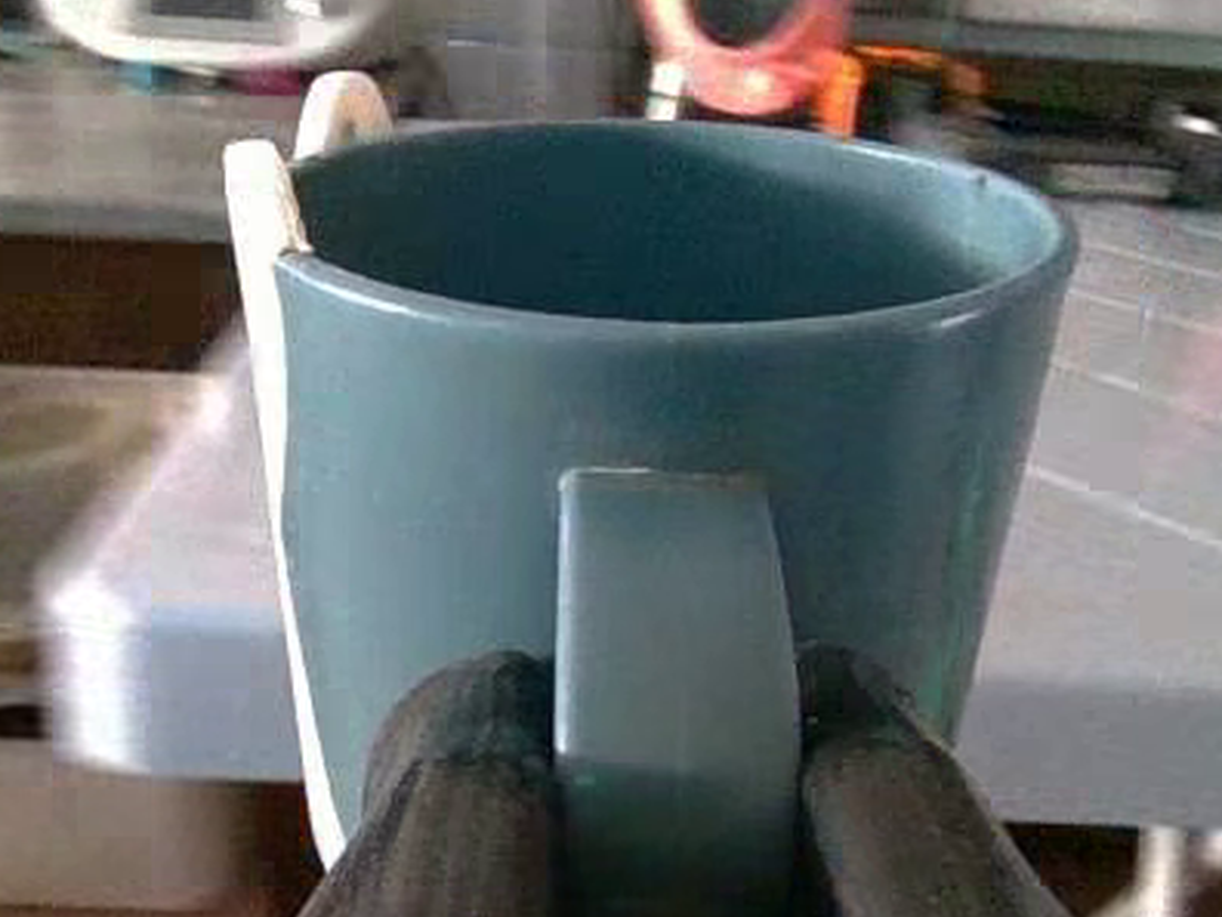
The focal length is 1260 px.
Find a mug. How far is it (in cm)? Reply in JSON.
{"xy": [646, 406], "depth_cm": 8.9}
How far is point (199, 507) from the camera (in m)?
0.297
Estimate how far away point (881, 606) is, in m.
0.109
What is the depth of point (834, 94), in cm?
82.1
